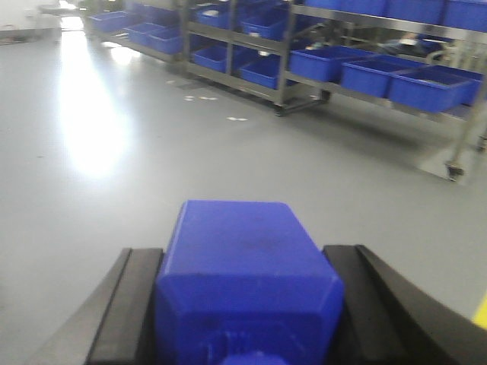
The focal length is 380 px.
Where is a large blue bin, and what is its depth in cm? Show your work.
Location: (247, 293)
Opposite edges: (155, 282), (342, 282)
Apparent size = 342 − 155 = 187 px
Actual size ≈ 4.3 cm
Depth = focal length × actual size ÷ apparent size = 380 × 4.3 ÷ 187 = 8.7 cm
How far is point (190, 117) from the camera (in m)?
2.976
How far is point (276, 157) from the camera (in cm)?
242.9
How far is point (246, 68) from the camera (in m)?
3.352
